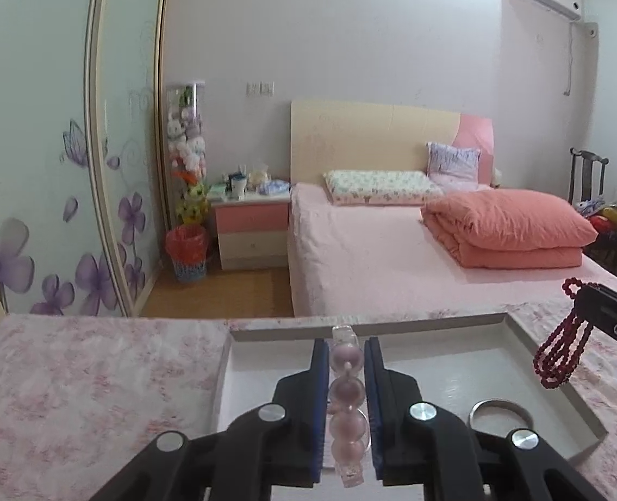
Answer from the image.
Relative to the camera, pixel (247, 145) sits at a depth of 2.1 m.
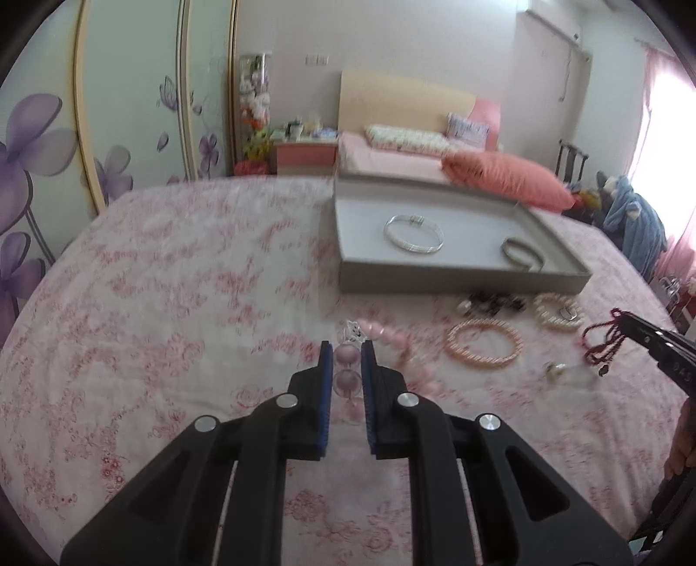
Relative to the camera, pixel (129, 175) sits at a depth of 0.7 m.
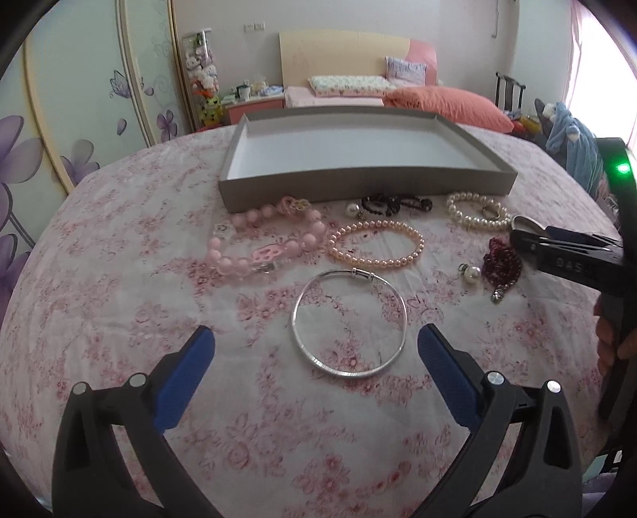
Relative to the camera, pixel (510, 174) sits at a depth of 0.2 m.
